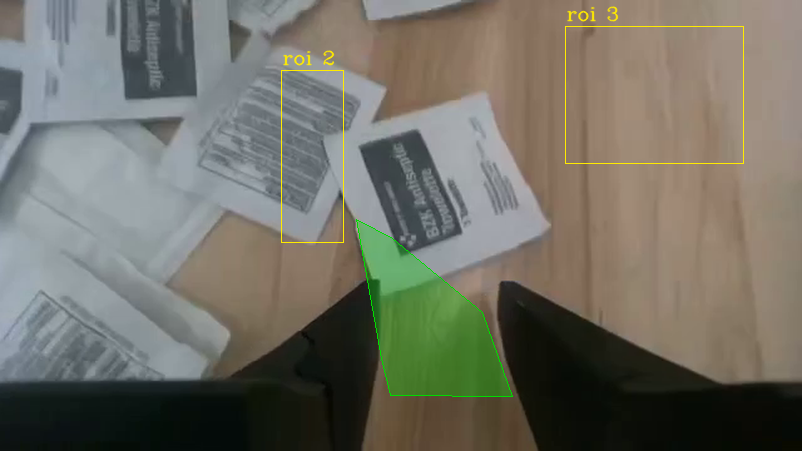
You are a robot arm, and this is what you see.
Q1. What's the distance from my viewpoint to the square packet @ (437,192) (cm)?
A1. 12.1 centimetres

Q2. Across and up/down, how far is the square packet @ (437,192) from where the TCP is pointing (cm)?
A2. left 0.3 centimetres, up 2.2 centimetres

